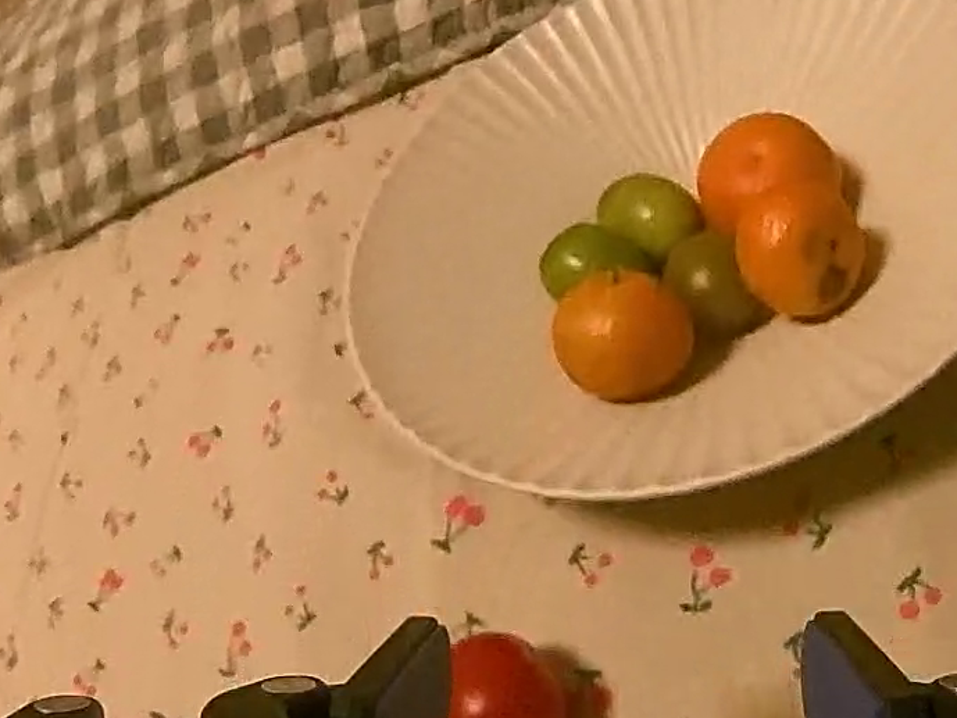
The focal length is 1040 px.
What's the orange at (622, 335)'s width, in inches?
Just about 1.5 inches.
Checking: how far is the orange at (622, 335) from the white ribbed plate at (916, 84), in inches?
Roughly 4.8 inches.
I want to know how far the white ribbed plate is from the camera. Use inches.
Depth: 11.6 inches.
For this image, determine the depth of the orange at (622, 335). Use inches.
Approximately 10.3 inches.
